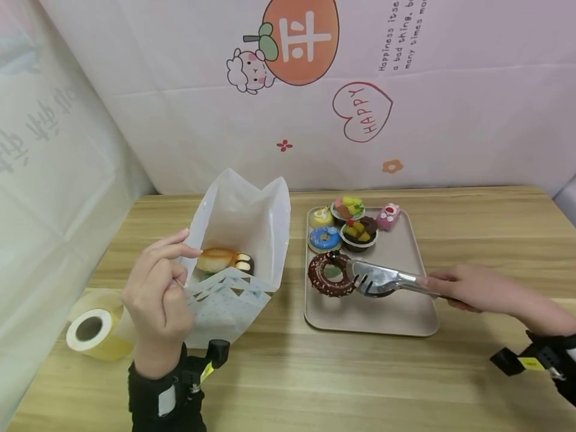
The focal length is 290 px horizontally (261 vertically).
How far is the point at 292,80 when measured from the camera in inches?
20.60

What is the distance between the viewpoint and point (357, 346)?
0.483 m

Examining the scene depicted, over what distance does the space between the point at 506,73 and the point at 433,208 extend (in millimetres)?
312

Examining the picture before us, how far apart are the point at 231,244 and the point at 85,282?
1.109 feet

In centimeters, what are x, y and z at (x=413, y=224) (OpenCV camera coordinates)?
(28.0, 2.1, 66.6)

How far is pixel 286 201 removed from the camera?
0.409 m

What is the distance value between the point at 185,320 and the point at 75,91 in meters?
0.558

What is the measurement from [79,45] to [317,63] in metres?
0.425

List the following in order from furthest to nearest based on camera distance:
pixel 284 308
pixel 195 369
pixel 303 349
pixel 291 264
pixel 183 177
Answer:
pixel 183 177
pixel 291 264
pixel 284 308
pixel 303 349
pixel 195 369

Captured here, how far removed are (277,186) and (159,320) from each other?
273 millimetres

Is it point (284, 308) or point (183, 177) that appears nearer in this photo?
point (284, 308)

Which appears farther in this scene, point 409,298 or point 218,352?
point 409,298

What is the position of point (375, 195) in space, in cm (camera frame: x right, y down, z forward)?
(22.3, -5.8, 75.5)

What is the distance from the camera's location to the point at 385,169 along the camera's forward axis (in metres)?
0.691

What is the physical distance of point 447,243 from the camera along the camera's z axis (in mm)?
625

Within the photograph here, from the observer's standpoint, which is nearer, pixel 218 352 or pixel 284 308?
pixel 218 352

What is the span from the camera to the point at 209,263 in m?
0.512

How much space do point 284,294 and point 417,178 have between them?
447 mm

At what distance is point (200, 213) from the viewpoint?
1.094ft

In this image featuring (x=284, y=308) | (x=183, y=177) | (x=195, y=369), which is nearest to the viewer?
(x=195, y=369)

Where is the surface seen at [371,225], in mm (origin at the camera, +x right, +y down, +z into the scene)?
(163, 21, 577)

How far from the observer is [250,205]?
43.3 cm

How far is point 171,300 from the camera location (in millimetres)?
243
